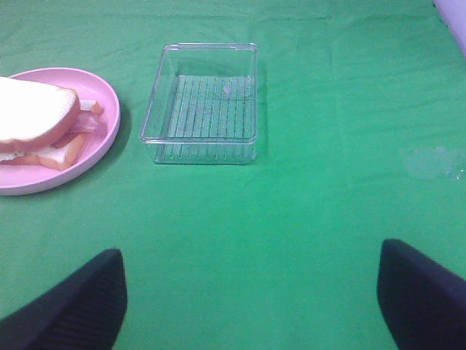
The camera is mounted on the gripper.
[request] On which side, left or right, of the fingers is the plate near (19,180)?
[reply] left
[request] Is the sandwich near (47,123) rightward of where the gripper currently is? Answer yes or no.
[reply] No
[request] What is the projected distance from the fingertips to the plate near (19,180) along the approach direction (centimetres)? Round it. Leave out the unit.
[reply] 31
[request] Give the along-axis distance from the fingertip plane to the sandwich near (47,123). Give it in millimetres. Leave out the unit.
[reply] 327
